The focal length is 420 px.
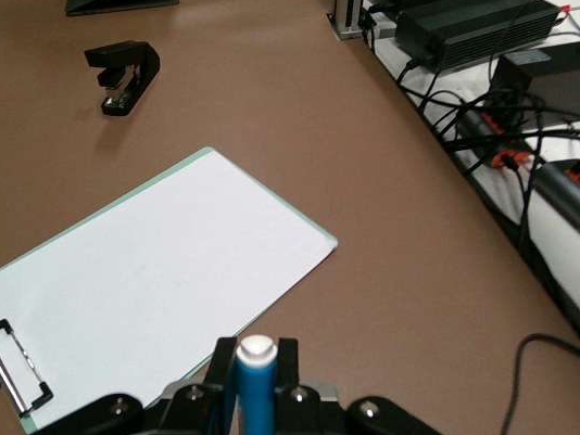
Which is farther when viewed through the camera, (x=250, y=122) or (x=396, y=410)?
(x=250, y=122)

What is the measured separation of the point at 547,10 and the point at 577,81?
8.70 inches

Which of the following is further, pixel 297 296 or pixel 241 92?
pixel 241 92

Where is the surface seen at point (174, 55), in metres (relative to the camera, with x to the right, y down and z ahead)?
(-0.191, -0.267, 0.686)

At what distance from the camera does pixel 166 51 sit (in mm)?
696

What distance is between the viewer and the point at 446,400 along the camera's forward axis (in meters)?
0.335

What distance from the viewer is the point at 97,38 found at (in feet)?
2.385

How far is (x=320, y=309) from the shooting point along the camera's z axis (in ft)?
1.274

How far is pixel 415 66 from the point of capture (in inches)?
25.16

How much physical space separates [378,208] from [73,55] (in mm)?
574

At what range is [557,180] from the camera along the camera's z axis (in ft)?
1.514

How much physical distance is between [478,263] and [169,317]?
30.3 centimetres

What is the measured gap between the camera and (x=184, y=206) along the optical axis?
0.470 meters

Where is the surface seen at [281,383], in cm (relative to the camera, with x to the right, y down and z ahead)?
(-0.2, 5.0, 12.7)

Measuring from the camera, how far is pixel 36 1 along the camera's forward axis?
0.830 m

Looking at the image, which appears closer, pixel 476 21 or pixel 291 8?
pixel 476 21

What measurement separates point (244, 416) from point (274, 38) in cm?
68.6

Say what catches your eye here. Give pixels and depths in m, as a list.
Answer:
- blue marker (256, 399): 0.146 m
